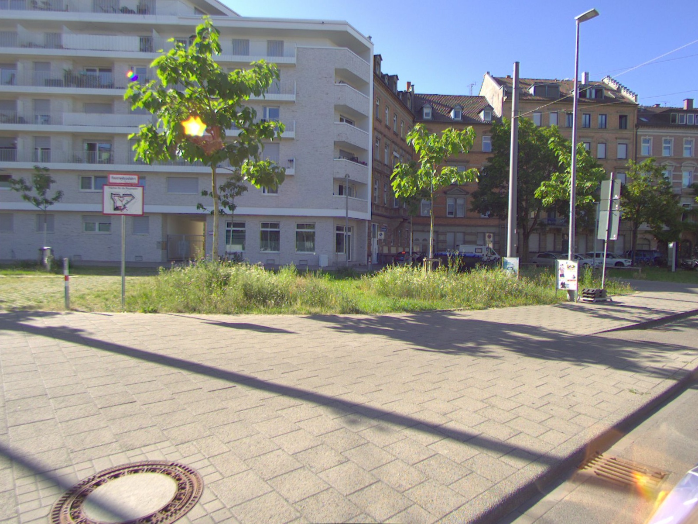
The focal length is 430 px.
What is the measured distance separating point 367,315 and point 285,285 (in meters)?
3.17

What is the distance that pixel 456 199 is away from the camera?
162ft

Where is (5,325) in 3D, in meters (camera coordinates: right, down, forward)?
(-5.24, 0.93, 6.68)

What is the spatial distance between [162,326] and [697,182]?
62.5 metres

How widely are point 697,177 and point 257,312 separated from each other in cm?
6067

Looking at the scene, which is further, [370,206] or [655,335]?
[370,206]

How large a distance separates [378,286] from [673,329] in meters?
7.25

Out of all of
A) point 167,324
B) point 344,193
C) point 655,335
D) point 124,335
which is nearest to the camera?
point 124,335

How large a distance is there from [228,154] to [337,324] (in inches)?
177

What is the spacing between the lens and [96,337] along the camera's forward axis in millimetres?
6069

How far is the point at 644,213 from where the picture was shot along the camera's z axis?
32894 millimetres

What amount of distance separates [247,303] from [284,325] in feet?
7.96

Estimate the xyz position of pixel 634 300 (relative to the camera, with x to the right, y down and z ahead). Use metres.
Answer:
(9.19, 1.18, 13.80)

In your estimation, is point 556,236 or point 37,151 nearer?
point 37,151

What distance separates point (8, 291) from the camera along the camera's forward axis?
36.6 feet

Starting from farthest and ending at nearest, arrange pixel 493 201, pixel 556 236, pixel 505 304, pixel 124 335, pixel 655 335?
pixel 556 236 → pixel 493 201 → pixel 505 304 → pixel 655 335 → pixel 124 335

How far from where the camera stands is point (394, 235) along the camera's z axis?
44.2 meters

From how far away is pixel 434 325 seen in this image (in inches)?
311

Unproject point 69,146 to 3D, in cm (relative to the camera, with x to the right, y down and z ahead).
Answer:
(-2147, -850, 3352)

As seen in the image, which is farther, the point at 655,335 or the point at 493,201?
the point at 493,201

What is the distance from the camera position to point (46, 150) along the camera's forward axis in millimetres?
32864

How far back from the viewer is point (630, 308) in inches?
460

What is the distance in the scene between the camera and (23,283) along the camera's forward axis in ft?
44.0
